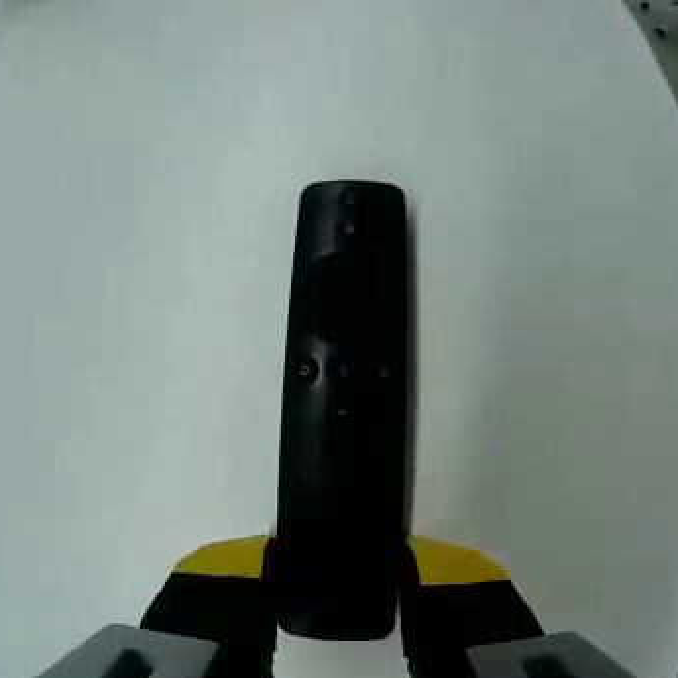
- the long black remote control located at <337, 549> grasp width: 3.5 cm
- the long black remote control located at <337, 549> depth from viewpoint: 10.2 cm
